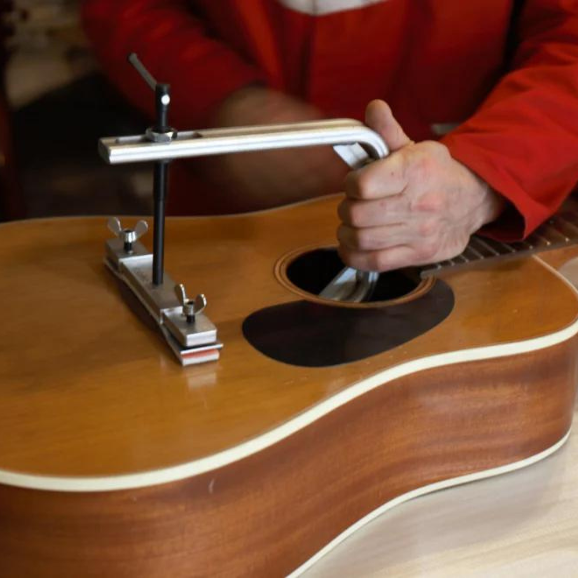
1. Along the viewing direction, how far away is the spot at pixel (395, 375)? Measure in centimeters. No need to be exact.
100 cm
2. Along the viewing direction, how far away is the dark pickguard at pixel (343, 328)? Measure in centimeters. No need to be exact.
104 cm
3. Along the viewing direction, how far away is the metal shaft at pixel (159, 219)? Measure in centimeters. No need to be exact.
104 cm
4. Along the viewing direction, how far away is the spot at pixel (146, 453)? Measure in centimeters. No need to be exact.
90 cm
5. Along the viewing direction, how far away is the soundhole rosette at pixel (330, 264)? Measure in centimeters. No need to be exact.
118 cm
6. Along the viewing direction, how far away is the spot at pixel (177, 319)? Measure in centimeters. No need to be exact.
102 cm
